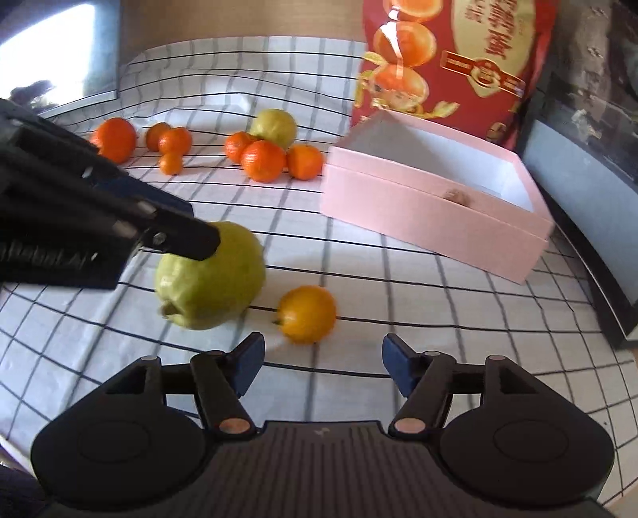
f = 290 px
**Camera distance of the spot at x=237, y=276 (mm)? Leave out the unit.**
150

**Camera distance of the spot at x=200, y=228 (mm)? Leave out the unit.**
123

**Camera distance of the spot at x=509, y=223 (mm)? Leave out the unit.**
199

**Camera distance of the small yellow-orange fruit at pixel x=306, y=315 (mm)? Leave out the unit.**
156

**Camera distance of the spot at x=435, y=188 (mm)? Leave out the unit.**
211

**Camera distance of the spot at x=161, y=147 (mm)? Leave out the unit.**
336

